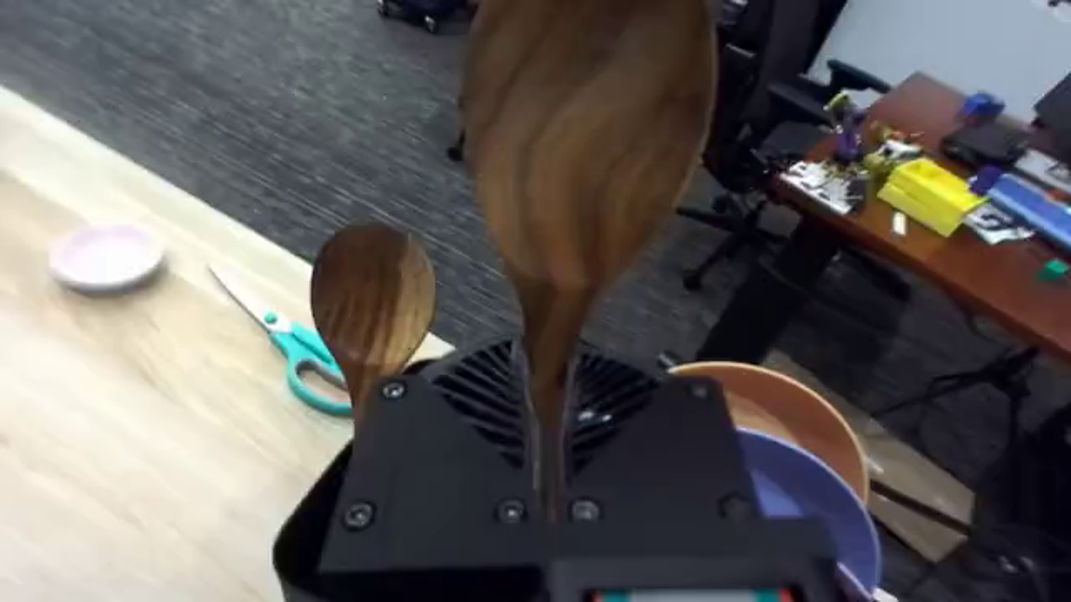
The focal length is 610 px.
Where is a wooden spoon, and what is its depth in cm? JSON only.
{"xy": [374, 276], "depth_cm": 32.9}
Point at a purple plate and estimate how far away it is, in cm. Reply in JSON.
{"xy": [800, 490], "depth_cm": 40.4}
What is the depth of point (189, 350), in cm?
49.4
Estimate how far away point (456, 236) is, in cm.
218.3
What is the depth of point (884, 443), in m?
1.912
